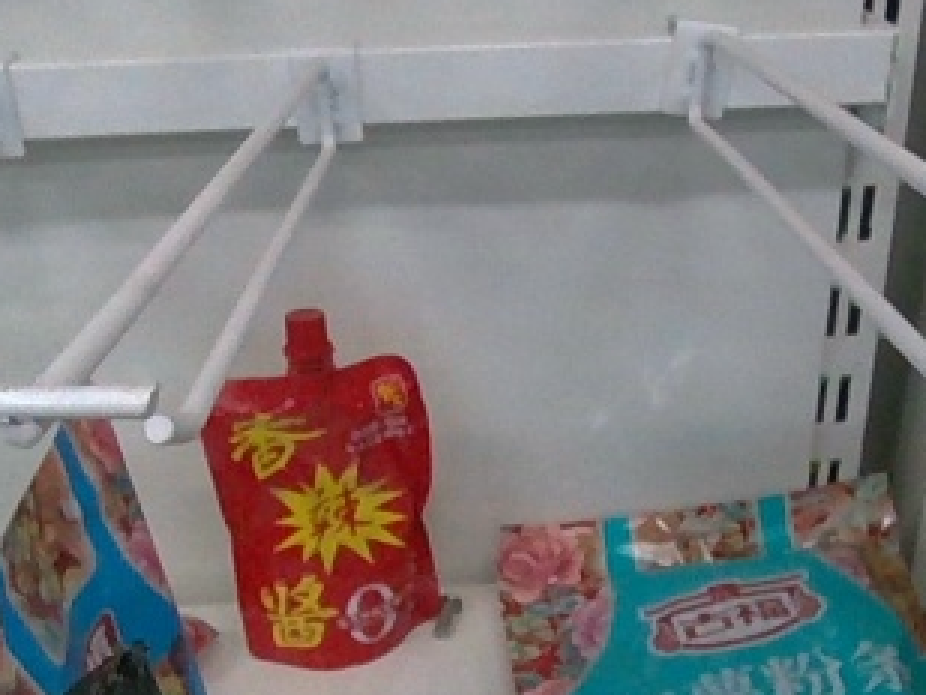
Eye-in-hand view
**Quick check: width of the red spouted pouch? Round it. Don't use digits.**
Nine centimetres

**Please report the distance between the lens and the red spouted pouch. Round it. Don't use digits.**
Fifty-two centimetres

